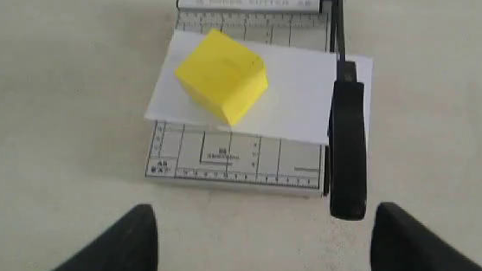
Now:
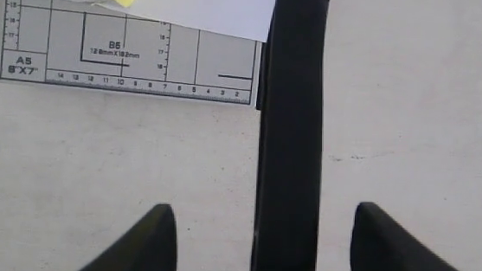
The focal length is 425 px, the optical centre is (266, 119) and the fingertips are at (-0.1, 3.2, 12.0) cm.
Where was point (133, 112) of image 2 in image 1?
[230, 204]
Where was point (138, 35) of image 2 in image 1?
[239, 144]
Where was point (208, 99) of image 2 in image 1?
[287, 185]
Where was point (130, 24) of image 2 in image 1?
[233, 138]
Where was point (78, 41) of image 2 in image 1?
[199, 149]
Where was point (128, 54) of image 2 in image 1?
[231, 157]
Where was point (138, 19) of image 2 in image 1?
[239, 135]
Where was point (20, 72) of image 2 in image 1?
[158, 171]
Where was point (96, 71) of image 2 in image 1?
[209, 168]
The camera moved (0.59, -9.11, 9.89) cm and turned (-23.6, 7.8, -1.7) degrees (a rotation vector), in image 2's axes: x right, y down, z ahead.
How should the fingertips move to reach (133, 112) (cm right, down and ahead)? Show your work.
Match in image 1: (230, 204)
Lens distortion: small
Corrected for the turn = (230, 204) rotated by (23.6, -7.8, 1.7) degrees = (170, 24)
Shift in y = 24 - 112 = -88 px
Pixels from centre = 24 - 119 = -95 px
Depth = (focal length * move down - pixels from centre * move ahead) / shift = (425 * (-9.11) - (-95) * 9.89) / (-88) = (-3871.75 - (-939.55)) / (-88) = -2932.2 / (-88) = 33.3 cm
Right of the camera = (x - centre x) * depth / focal length = (133 - 266) * 33.3 / 425 = -10.4 cm
Down from the camera = (y - centre y) * depth / focal length = (112 - 119) * 33.3 / 425 = -0.5 cm
Offset = (right, down, depth) - fingertips = (-10.4, -0.5, 33.3) - (-0.1, 3.2, 12.0) = (-10.3, -3.7, 21.3) cm
Would closing now pinch that exact spot? no
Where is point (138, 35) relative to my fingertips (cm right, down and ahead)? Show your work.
Match in image 1: (239, 144)
Lens distortion: small
Corrected for the turn = (239, 144) rotated by (23.6, -7.8, 1.7) degrees = (177, -41)
Shift in y = -41 - 35 = -76 px
Pixels from centre = -41 - 119 = -160 px
Depth = (focal length * move down - pixels from centre * move ahead) / shift = (425 * (-9.11) - (-160) * 9.89) / (-76) = (-3871.75 - (-1582.4)) / (-76) = -2289.35 / (-76) = 30.1 cm
Right of the camera = (x - centre x) * depth / focal length = (138 - 266) * 30.1 / 425 = -9.1 cm
Down from the camera = (y - centre y) * depth / focal length = (35 - 119) * 30.1 / 425 = -5.9 cm
Offset = (right, down, depth) - fingertips = (-9.1, -5.9, 30.1) - (-0.1, 3.2, 12.0) = (-9.0, -9.1, 18.1) cm
Would closing now pinch that exact spot? no
